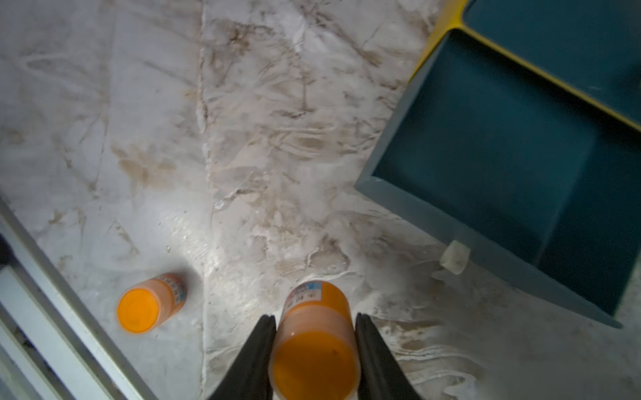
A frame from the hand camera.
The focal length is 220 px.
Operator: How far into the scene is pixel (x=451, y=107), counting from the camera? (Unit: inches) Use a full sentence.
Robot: In this image, the depth of pixel (x=451, y=107) is roughly 8.4in.
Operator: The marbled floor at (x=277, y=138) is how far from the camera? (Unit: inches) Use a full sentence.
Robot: Seen from the camera, the marbled floor at (x=277, y=138) lies at a depth of 8.2in.
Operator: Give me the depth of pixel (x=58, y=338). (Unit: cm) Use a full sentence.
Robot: Pixel (x=58, y=338) lies at roughly 18.9cm from the camera.
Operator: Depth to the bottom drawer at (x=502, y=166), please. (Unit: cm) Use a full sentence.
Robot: Measured from the camera, the bottom drawer at (x=502, y=166) is 21.4cm away.
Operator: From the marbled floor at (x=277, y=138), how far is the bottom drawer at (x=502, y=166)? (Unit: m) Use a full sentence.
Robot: The direct distance between the marbled floor at (x=277, y=138) and the bottom drawer at (x=502, y=166) works out to 0.215m.
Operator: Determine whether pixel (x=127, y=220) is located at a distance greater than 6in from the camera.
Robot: Yes
